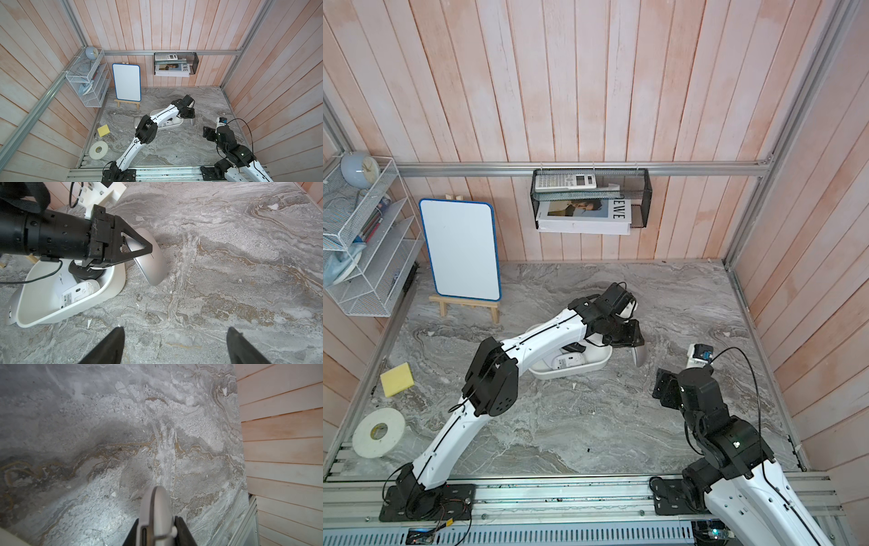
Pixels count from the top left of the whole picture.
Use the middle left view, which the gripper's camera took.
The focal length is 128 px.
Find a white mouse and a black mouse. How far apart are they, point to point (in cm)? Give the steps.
White mouse: pixel (79, 292), depth: about 30.3 cm
Black mouse: pixel (87, 271), depth: about 33.0 cm
Offset in the image plane: about 4.5 cm
Depth offset = 33.0 - 30.3 = 2.7 cm
Total distance = sqrt(offset in the image plane^2 + depth offset^2) = sqrt(4.5^2 + 2.7^2) = 5.2 cm
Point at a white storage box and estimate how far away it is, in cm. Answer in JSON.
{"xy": [69, 308], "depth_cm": 26.0}
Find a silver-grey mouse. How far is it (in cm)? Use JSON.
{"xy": [153, 262], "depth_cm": 24.8}
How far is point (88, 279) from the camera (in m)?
0.327
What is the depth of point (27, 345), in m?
0.318
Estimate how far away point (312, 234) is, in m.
0.260
